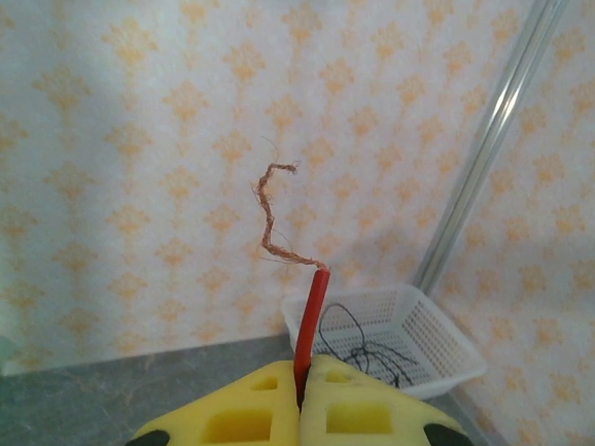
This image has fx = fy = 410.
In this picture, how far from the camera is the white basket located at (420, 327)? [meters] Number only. 0.893
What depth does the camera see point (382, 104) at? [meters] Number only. 0.662
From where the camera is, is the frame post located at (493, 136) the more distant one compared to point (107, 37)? yes
